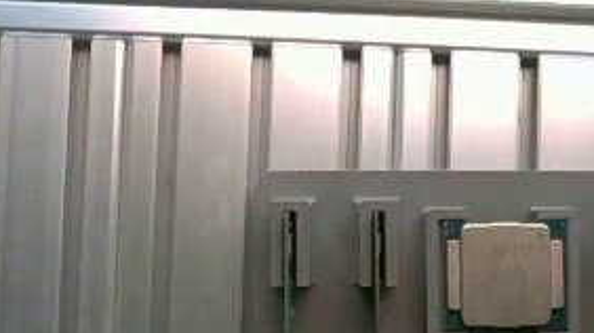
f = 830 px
Prompt: Is a right pan the correct fix for the square silver processor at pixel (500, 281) being off-centre?
Response: Yes

Prompt: Which side of the image centre has room free of the square silver processor, left or right?
Response: Left

